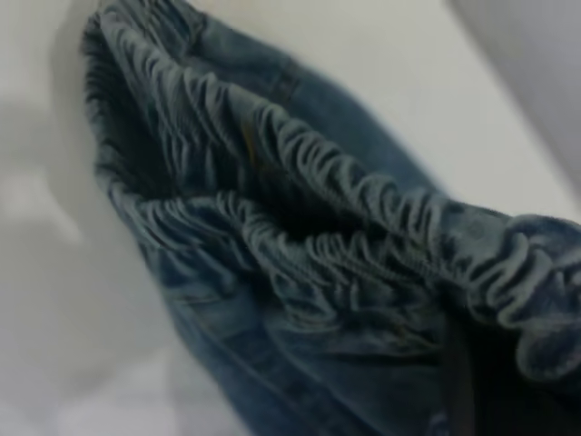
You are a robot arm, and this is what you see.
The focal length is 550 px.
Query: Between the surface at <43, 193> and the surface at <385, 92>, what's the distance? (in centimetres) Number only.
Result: 20.9
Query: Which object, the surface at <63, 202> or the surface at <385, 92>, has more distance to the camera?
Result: surface at <385, 92>
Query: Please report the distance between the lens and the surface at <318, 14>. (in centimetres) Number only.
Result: 31.1
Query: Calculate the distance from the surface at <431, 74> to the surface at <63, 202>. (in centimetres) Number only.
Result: 25.3
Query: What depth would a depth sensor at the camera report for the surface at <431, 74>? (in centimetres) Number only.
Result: 36.6
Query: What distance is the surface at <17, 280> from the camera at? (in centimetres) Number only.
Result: 19.5
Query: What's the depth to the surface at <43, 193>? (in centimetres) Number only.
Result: 20.4
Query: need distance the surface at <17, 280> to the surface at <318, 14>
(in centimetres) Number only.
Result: 20.9
